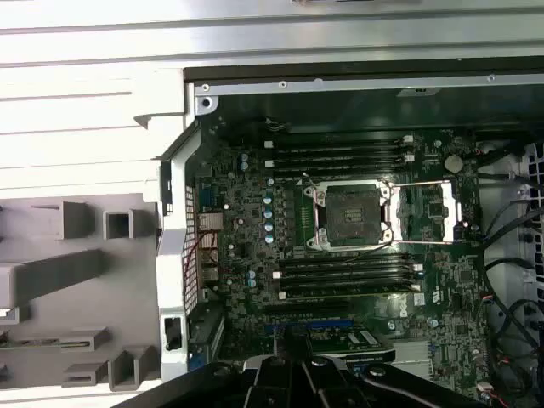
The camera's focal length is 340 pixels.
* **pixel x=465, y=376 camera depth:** 36 centimeters
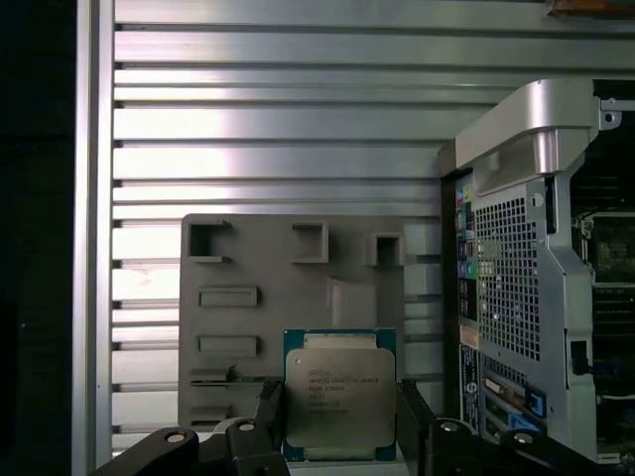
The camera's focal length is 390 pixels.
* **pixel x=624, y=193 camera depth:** 39 centimeters
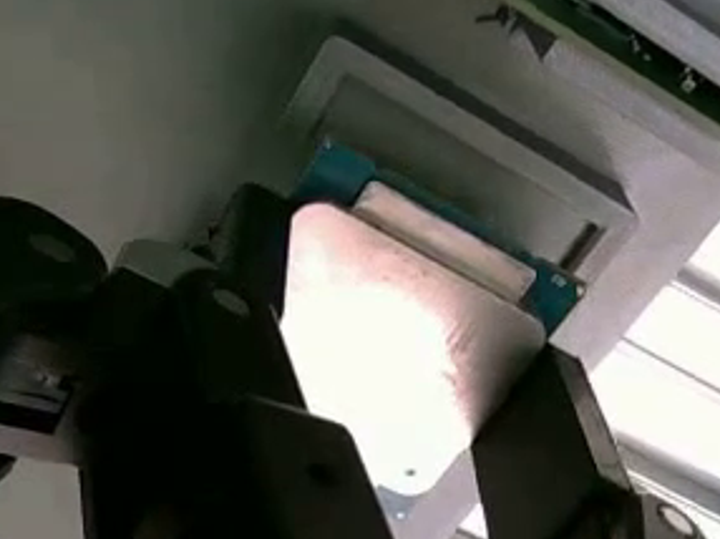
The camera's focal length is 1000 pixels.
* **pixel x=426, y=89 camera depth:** 15 centimeters
